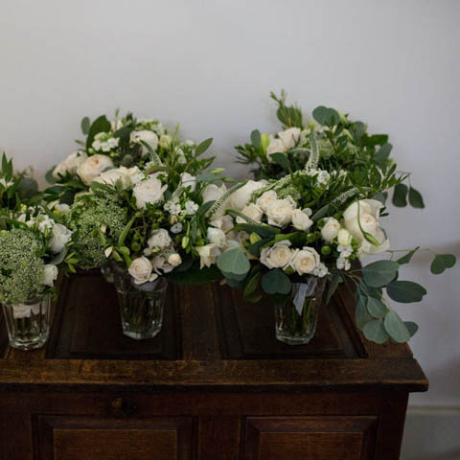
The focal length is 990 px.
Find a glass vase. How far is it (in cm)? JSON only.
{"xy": [140, 304], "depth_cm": 164.2}
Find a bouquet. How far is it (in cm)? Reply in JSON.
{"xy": [321, 252], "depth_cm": 148.4}
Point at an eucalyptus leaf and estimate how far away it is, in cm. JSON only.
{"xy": [405, 291], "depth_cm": 155.2}
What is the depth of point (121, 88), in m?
1.887
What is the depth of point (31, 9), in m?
1.833
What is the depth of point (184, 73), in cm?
187.0
